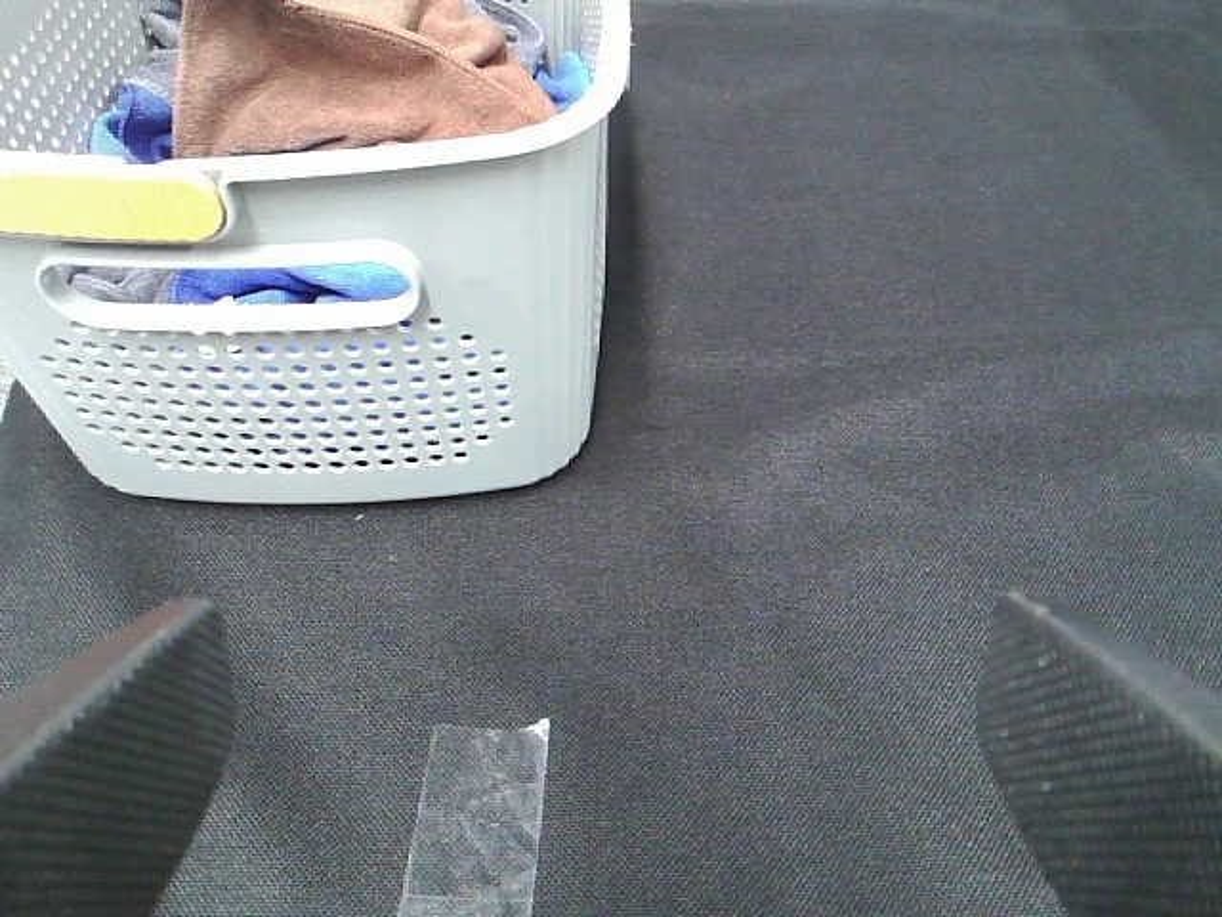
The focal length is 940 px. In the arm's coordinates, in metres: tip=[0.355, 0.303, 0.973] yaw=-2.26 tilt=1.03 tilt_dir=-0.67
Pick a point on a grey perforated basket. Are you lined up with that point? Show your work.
Grey perforated basket: pixel (327, 365)
Where the gripper would land, going straight down: below the picture
Error right in the picture ≈ -0.100 m
Error up in the picture ≈ 0.174 m
Picture right, in the arm's axes = (cos(yaw), sin(yaw)) = (cos(-2.26), sin(-2.26)) = (-0.636, -0.772)
Picture up, in the arm's axes = (-sin(yaw), cos(yaw)) = (0.772, -0.636)
Move = error right × picture right + error up × picture up = -0.100 × (-0.636, -0.772) + 0.174 × (0.772, -0.636) = (0.198, -0.033) m
New position = tip + move = (0.355, 0.303) + (0.198, -0.033) = (0.553, 0.270) m
Length of the move = √(0.198² + (-0.033)²) = 0.201 m
Lined up (within 0.02 m)? 0.201 ≥ 0.02, so no
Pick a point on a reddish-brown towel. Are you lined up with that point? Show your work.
Reddish-brown towel: pixel (346, 79)
Where the gripper would land, going straight down: below the picture
Error right in the picture ≈ -0.131 m
Error up in the picture ≈ 0.373 m
Picture right, in the arm's axes = (cos(yaw), sin(yaw)) = (cos(-2.26), sin(-2.26)) = (-0.636, -0.772)
Picture up, in the arm's axes = (-sin(yaw), cos(yaw)) = (0.772, -0.636)
Move = error right × picture right + error up × picture up = -0.131 × (-0.636, -0.772) + 0.373 × (0.772, -0.636) = (0.371, -0.136) m
New position = tip + move = (0.355, 0.303) + (0.371, -0.136) = (0.726, 0.167) m
Length of the move = √(0.371² + (-0.136)²) = 0.395 m
Lined up (within 0.02 m)? 0.395 ≥ 0.02, so no
